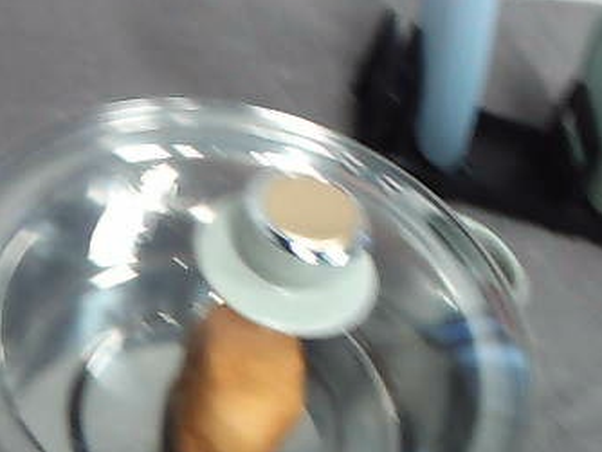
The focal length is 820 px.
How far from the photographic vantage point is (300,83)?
70.8cm

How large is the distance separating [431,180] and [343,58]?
0.175m

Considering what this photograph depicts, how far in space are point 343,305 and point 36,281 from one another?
0.144 meters

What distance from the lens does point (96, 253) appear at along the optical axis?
1.297 feet

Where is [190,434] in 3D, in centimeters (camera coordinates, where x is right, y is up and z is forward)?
(-4.8, -9.0, 34.9)

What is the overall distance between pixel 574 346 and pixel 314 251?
366 millimetres

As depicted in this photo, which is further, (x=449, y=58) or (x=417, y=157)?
(x=417, y=157)

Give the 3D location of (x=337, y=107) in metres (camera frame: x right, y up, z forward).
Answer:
(0.031, 0.100, 0.701)

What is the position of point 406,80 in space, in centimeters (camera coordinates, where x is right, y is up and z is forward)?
(8.1, 11.1, 63.2)

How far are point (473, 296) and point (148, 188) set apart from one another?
16.5 cm

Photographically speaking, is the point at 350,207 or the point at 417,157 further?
the point at 417,157

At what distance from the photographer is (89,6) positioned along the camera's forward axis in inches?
27.16

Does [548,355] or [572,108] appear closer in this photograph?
[548,355]

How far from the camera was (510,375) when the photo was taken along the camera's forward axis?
14.15 inches

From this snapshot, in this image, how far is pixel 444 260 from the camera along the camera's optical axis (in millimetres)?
404

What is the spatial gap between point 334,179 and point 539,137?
1.259ft

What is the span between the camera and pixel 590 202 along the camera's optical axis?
66.2cm

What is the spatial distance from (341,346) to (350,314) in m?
0.155

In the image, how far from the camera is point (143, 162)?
39.2 centimetres

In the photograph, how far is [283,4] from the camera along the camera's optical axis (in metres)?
0.791

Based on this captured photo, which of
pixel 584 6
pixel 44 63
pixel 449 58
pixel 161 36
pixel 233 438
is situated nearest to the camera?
pixel 233 438

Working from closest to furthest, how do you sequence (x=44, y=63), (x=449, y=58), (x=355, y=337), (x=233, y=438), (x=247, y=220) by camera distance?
(x=247, y=220)
(x=233, y=438)
(x=355, y=337)
(x=449, y=58)
(x=44, y=63)

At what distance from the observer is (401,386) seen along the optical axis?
43.4 cm
